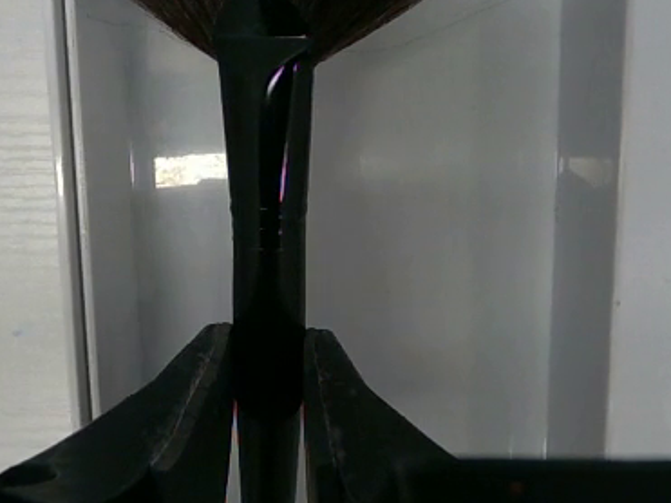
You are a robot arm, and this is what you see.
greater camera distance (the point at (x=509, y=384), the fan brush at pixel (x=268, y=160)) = point at (x=509, y=384)
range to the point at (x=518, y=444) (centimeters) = 17.3
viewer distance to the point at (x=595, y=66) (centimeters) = 16.1
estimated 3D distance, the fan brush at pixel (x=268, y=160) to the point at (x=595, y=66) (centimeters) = 8.5
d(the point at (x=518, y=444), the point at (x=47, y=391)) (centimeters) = 11.5
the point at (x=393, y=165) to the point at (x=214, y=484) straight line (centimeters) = 8.1
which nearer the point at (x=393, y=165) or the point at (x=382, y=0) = point at (x=382, y=0)
